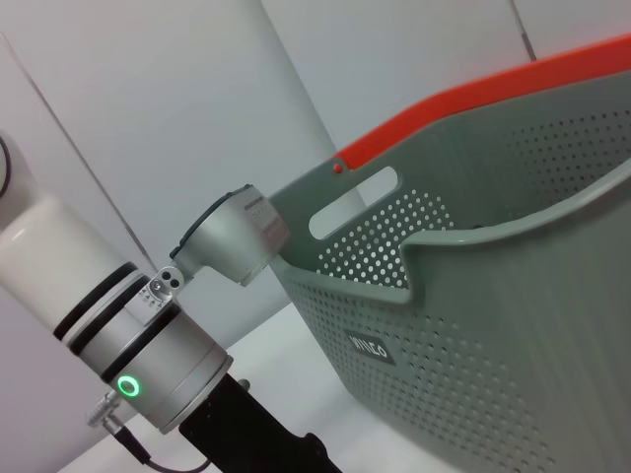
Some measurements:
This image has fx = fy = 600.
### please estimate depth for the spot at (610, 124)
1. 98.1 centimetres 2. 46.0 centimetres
2. 46.0 centimetres

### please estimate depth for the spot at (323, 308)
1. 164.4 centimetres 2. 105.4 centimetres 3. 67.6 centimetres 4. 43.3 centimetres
4. 43.3 centimetres

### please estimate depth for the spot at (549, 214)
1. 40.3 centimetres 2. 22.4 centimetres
2. 22.4 centimetres

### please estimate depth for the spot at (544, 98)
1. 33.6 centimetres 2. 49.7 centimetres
2. 49.7 centimetres

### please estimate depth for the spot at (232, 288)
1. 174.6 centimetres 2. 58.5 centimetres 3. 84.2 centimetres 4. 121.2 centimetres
3. 84.2 centimetres

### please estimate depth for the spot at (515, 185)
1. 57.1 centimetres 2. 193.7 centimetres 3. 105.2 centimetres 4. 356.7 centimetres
1. 57.1 centimetres

